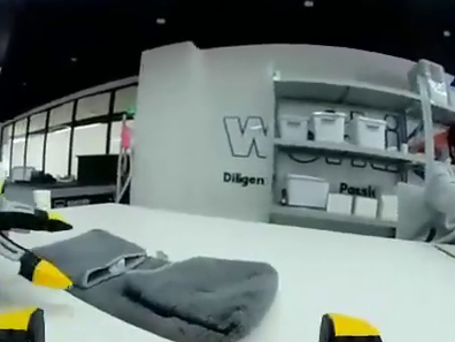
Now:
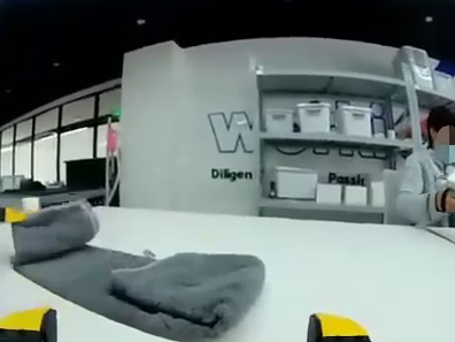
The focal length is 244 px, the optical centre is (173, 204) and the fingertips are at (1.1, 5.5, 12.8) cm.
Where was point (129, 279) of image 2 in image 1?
[143, 281]
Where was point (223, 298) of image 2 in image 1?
[239, 306]
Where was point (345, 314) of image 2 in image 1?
[357, 316]
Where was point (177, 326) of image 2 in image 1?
[191, 331]
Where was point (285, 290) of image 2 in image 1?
[298, 300]
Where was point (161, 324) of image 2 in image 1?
[175, 328]
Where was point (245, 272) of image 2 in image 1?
[259, 280]
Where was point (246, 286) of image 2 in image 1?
[260, 294]
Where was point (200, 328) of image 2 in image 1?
[214, 335]
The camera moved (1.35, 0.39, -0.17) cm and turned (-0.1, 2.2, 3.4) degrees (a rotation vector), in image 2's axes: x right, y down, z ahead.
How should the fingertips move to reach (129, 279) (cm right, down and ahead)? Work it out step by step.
In image 1: (143, 281)
Lens distortion: too large to triangulate
Depth ≈ 28.3 cm
Right of the camera ≈ -5.4 cm
Down from the camera ≈ 9.1 cm
From the fingertips = (right, down, depth) - fingertips = (-5.4, 9.1, 28.3) - (1.1, 5.5, 12.8) = (-6.5, 3.6, 15.5) cm
Between the fingers? no
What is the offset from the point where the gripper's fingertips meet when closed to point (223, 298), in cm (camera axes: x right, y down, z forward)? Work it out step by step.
In image 1: (239, 306)
Lens distortion: too large to triangulate
Depth ≈ 22.6 cm
Right of the camera ≈ 4.9 cm
Down from the camera ≈ 9.4 cm
From the fingertips = (right, down, depth) - fingertips = (4.9, 9.4, 22.6) - (1.1, 5.5, 12.8) = (3.8, 3.9, 9.8) cm
Between the fingers? no
